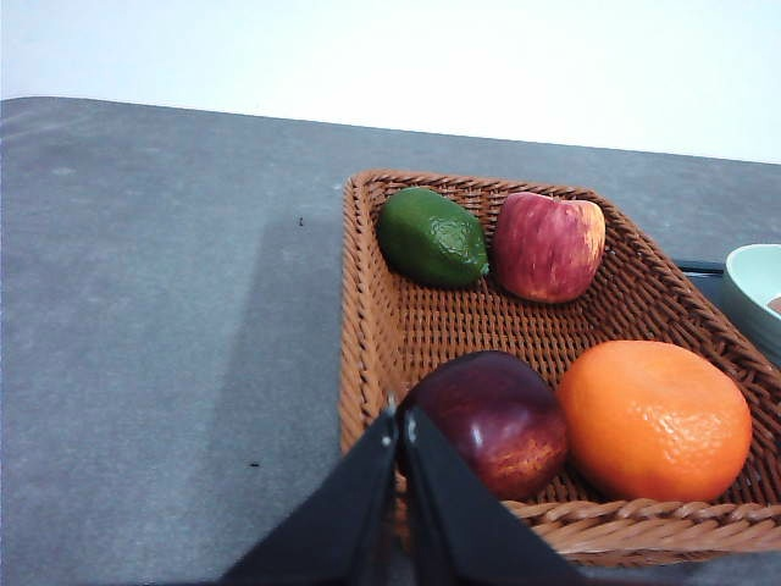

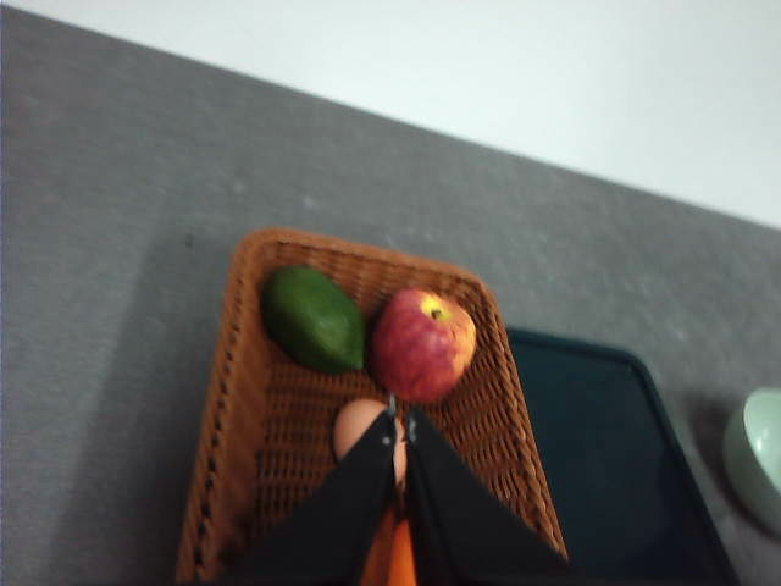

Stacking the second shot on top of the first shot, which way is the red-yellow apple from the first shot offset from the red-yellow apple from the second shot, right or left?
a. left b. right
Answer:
b. right
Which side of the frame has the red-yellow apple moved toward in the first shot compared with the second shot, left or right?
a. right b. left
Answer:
a. right
